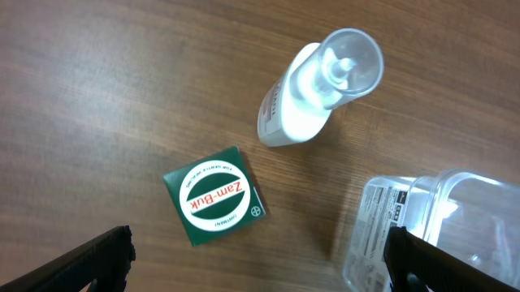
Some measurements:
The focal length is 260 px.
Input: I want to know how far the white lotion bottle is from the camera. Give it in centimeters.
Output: Roughly 11.9 centimeters.
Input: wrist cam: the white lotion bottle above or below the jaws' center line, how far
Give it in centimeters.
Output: Target offset 4.9 centimeters up.
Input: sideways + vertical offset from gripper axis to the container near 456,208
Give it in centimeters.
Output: Move 20.8 centimeters right and 10.9 centimeters down.
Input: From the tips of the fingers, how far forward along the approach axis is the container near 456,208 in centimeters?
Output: 15.1 centimeters.
